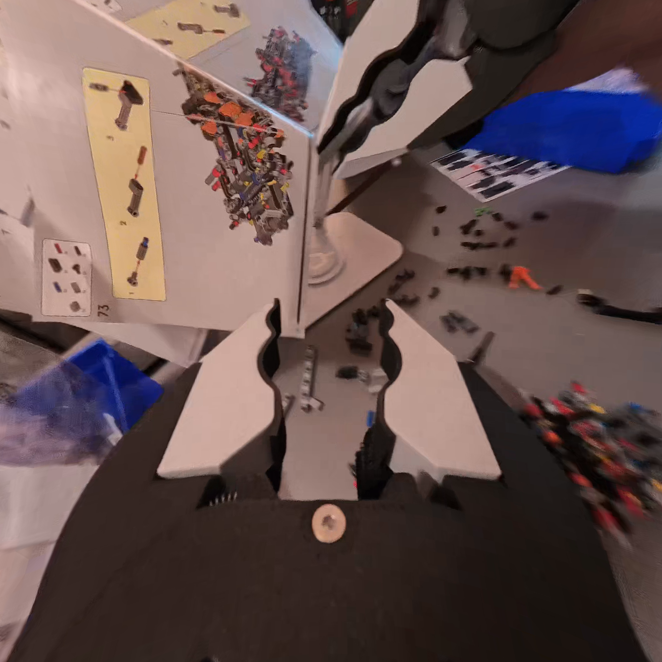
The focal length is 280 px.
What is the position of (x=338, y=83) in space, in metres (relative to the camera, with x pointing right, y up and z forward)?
(0.005, 0.152, 0.170)

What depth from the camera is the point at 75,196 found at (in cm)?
19.4

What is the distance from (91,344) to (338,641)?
0.375 meters

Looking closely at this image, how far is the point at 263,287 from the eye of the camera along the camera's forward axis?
21.9 cm

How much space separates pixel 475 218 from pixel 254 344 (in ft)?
1.434

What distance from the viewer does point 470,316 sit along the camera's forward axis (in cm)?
33.7

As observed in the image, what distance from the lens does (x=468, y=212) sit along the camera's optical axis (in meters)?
0.433

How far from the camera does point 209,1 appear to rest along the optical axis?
25.5 cm

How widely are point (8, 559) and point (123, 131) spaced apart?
12.01 inches

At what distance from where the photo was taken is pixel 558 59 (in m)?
0.155

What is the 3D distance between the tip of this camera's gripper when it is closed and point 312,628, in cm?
12.7

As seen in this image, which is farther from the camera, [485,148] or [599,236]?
[485,148]

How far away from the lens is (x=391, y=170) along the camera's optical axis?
1.777ft

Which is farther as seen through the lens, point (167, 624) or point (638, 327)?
point (638, 327)

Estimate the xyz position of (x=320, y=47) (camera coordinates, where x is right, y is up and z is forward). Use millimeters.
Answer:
(-12, 323, 317)

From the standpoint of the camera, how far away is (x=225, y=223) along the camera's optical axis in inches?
8.13

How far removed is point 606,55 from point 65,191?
1.131 feet

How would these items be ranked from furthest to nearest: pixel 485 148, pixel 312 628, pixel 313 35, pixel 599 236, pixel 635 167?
1. pixel 485 148
2. pixel 635 167
3. pixel 599 236
4. pixel 313 35
5. pixel 312 628

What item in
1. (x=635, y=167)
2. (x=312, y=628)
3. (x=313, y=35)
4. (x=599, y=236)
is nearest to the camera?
(x=312, y=628)

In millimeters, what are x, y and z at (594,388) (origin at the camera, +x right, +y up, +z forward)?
(254, -55, 267)

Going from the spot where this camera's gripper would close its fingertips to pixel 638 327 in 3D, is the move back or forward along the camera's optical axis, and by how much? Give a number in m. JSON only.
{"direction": "forward", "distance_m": 0.136}

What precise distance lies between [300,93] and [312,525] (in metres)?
0.368

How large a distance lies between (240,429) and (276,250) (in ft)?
0.549

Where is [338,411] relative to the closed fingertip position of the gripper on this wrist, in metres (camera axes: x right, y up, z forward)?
(0.009, -0.105, 0.157)

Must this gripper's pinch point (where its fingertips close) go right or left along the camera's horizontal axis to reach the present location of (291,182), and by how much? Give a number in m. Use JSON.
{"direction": "left", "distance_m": 0.029}

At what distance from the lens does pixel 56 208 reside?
197 mm

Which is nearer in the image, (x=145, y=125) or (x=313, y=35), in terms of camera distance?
(x=145, y=125)
